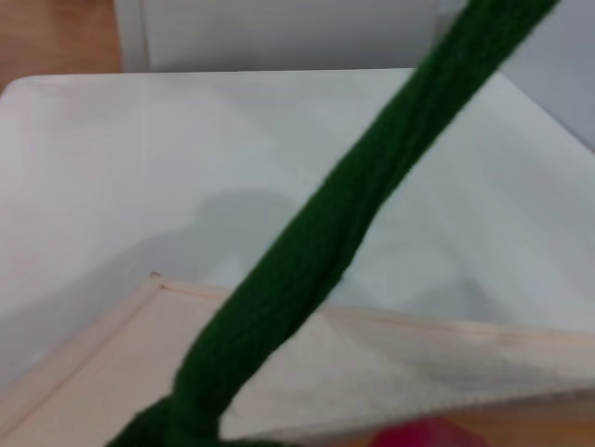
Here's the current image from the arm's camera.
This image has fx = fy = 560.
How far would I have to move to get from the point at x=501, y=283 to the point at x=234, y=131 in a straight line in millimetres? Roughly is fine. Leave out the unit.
280

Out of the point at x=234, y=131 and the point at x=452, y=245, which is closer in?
point at x=452, y=245

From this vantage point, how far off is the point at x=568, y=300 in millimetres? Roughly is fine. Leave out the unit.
366

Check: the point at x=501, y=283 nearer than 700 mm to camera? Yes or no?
Yes

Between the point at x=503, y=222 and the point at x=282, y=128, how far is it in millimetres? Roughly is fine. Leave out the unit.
221

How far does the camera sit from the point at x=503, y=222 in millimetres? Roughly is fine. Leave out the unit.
438

